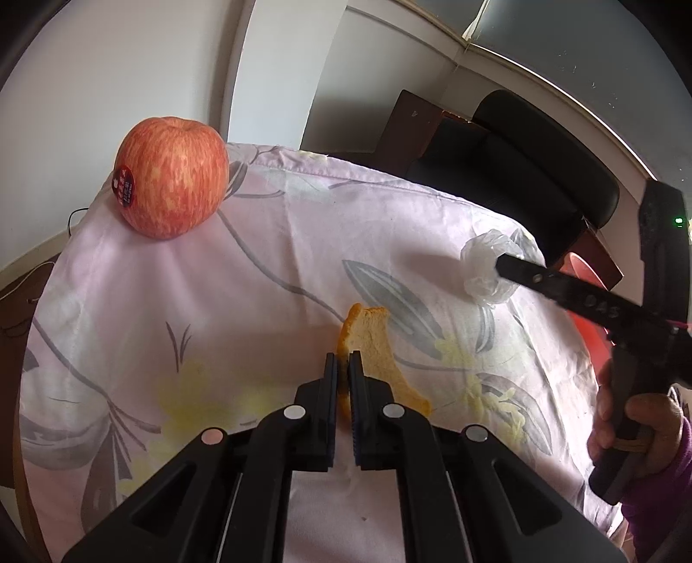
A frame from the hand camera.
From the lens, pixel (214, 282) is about 5.5 in away.
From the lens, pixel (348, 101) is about 39.6 in away.
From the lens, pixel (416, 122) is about 28.5 in away.
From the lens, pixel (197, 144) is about 4.7 in away.
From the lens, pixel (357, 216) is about 8.5 in away.
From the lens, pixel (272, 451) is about 2.4 in away.
